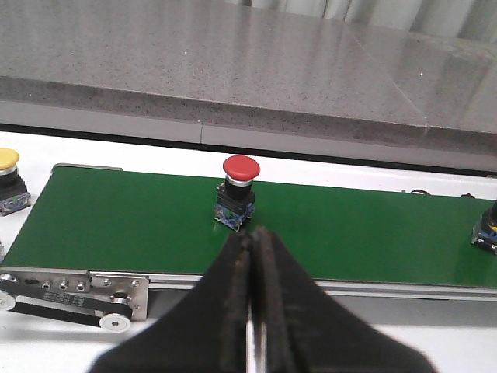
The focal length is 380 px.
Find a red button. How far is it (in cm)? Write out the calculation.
Location: (242, 169)
Edges: (224, 168), (259, 168)
Apparent span = 259 − 224 = 35 px
Actual span ≈ 3.6 cm
Depth = focal length × actual span / apparent span = 380 × 3.6 / 35 = 39.1 cm
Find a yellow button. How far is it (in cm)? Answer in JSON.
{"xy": [9, 157], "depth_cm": 44.2}
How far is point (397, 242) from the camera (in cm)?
43.4
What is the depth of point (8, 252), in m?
0.344
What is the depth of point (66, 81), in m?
0.563
